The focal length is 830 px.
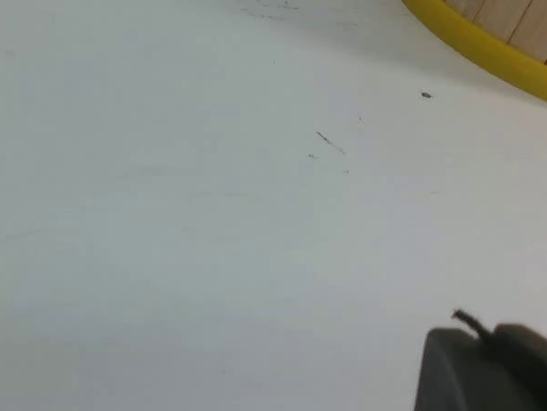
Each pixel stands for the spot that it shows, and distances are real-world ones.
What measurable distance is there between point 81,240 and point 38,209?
0.060 feet

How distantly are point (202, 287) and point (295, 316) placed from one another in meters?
0.030

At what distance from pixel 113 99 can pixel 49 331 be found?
108 mm

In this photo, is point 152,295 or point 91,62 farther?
point 91,62

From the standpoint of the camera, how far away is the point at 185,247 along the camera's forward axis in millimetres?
265

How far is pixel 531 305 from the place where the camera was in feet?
0.958

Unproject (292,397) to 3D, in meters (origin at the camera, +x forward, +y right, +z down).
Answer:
(0.238, 0.005, 0.054)

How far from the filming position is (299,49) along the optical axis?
36.2 centimetres

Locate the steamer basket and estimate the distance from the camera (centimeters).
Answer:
(537, 12), 36.6 centimeters

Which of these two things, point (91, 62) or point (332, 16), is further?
point (332, 16)

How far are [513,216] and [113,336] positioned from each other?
0.534ft

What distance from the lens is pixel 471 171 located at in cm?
33.4

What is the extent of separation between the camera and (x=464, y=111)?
1.191ft

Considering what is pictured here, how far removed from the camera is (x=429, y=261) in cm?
29.2

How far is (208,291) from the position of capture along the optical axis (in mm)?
256

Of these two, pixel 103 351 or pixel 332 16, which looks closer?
pixel 103 351

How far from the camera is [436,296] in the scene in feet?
0.926

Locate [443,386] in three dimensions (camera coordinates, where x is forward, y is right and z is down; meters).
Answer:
(0.109, 0.021, 0.023)
